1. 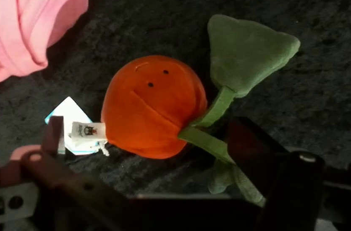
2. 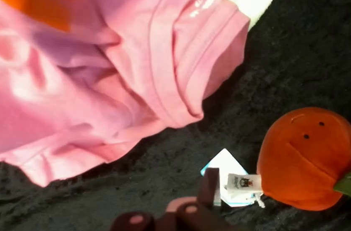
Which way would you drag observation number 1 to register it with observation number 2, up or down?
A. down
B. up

A

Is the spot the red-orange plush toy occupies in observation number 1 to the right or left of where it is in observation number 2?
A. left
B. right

A

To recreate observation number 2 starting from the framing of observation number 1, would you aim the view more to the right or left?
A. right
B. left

B

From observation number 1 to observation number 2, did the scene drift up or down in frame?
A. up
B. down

B

